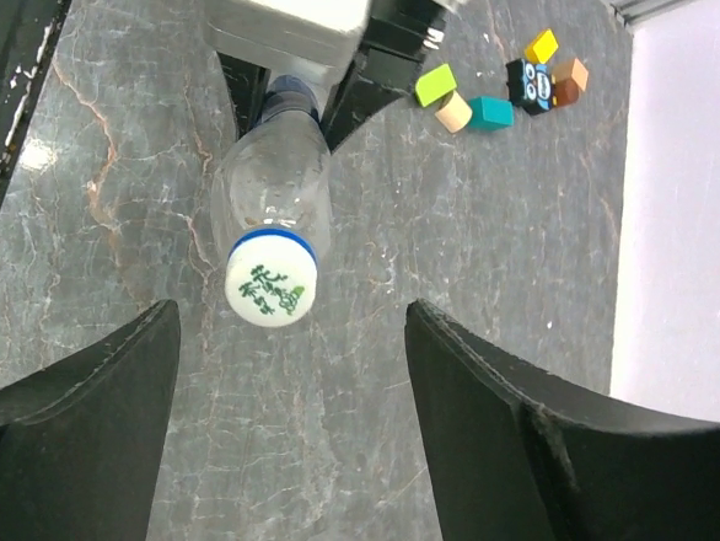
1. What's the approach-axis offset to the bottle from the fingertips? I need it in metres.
0.063 metres.
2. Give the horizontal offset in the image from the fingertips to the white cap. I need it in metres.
Left 0.006 metres.
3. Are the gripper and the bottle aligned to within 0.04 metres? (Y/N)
Y.
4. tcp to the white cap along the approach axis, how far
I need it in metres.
0.020 metres.
